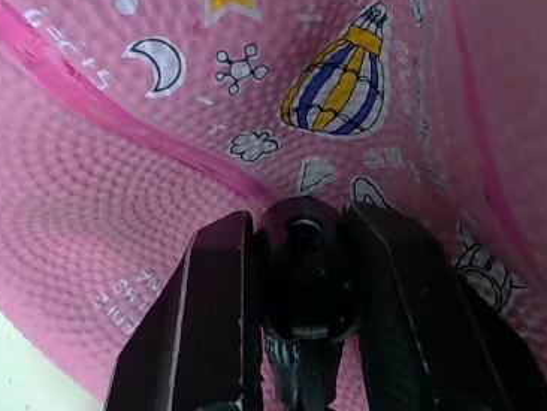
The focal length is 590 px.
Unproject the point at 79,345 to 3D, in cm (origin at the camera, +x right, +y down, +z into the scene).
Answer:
(-3.8, 2.8, 11.4)

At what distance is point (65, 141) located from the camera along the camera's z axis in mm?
82

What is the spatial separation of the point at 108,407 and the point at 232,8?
51mm

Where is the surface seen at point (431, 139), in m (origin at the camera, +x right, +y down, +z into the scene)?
(0.024, -0.010, 0.089)

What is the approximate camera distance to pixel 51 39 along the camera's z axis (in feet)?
0.225

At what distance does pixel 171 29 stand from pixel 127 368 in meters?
0.043

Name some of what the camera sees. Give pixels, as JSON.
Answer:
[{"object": "needle", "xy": [304, 247]}]

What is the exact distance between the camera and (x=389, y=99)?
0.091 m

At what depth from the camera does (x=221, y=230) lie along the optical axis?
3.31 inches

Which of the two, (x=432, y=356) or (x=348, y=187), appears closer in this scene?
(x=432, y=356)

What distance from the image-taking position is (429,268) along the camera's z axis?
0.249 feet

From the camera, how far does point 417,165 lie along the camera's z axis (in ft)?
0.315

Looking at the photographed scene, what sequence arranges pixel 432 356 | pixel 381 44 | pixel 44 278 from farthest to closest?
pixel 44 278 > pixel 381 44 > pixel 432 356

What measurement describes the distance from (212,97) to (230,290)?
0.097ft

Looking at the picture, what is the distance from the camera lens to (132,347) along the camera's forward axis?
0.067 metres

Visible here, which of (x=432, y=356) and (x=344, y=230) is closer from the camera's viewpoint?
(x=432, y=356)

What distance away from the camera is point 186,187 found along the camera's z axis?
0.318ft

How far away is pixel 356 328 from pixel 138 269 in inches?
1.56
